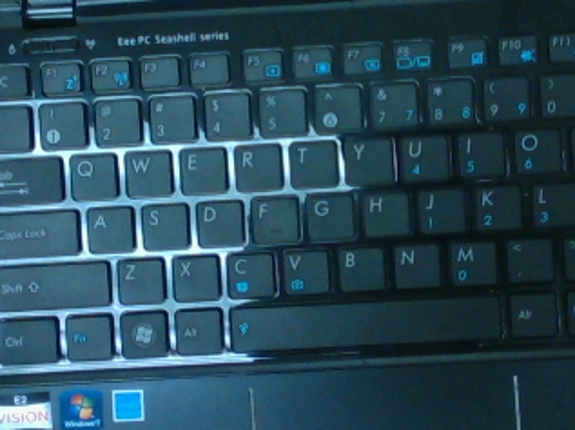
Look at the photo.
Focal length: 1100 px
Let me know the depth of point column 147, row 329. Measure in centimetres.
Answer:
36.1 centimetres.
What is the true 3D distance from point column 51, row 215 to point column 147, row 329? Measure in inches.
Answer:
1.9 inches.
